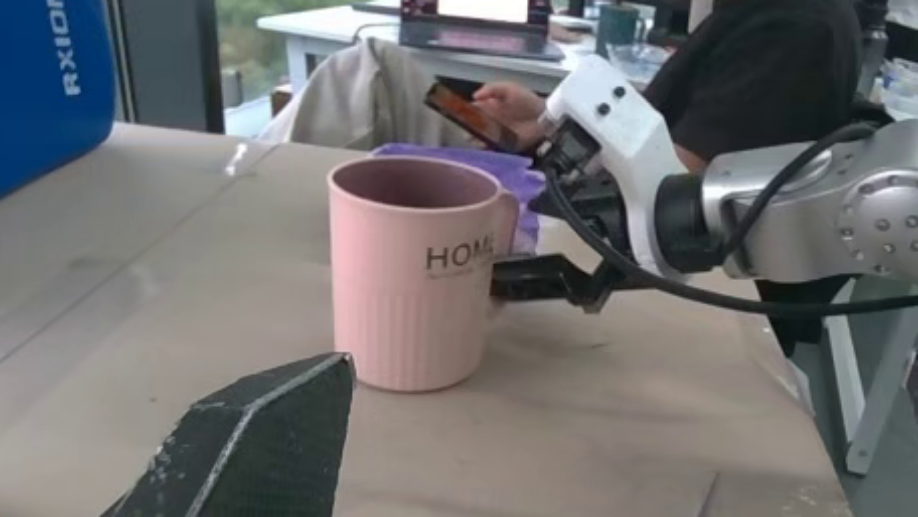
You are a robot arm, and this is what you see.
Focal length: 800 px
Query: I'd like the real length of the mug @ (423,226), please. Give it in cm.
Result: approximately 11.9 centimetres
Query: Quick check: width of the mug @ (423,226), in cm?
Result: approximately 7.0 centimetres
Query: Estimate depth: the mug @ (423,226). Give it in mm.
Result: approximately 331 millimetres
